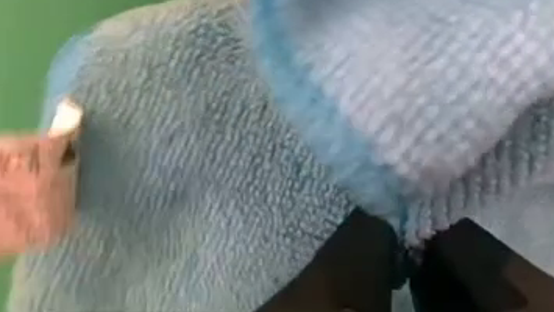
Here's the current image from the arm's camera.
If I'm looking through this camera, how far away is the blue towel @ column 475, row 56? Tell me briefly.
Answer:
Approximately 82 millimeters.
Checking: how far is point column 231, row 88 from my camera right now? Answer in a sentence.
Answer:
Point column 231, row 88 sits about 112 millimeters away.
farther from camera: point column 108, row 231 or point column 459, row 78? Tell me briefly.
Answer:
Point column 108, row 231, by depth.
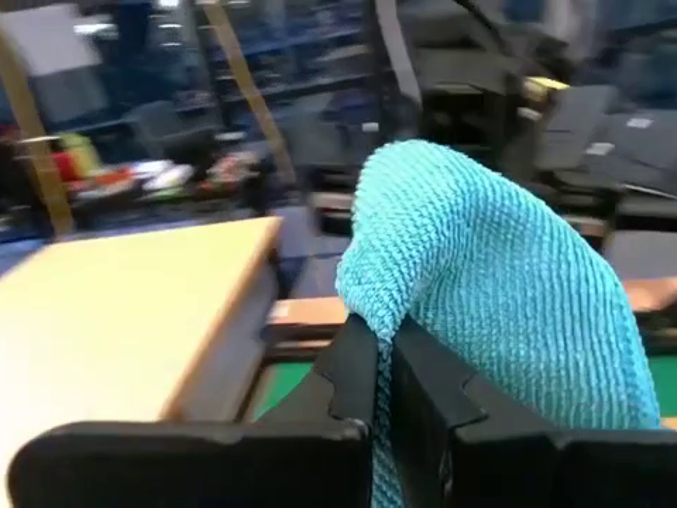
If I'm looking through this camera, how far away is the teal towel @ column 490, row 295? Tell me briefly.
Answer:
Approximately 113 millimeters.
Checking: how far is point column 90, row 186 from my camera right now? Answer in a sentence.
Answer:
Point column 90, row 186 sits about 2183 millimeters away.
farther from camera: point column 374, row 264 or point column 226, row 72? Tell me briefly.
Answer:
Point column 226, row 72, by depth.
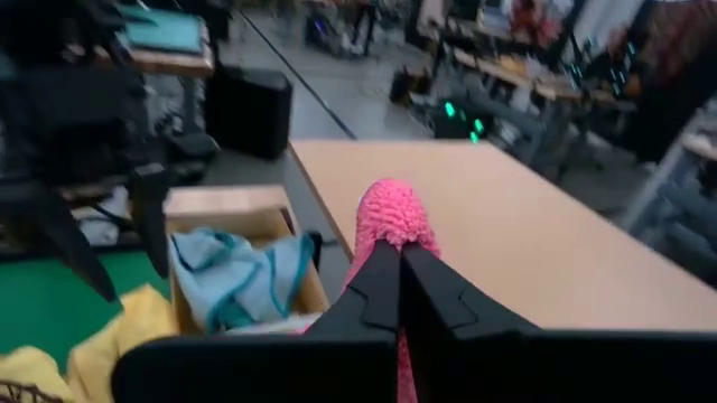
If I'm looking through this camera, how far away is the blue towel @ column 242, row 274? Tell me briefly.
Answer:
Approximately 529 millimeters.
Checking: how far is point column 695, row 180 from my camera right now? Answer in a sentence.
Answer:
Point column 695, row 180 sits about 2554 millimeters away.
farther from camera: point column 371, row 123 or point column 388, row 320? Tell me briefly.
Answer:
Point column 371, row 123, by depth.
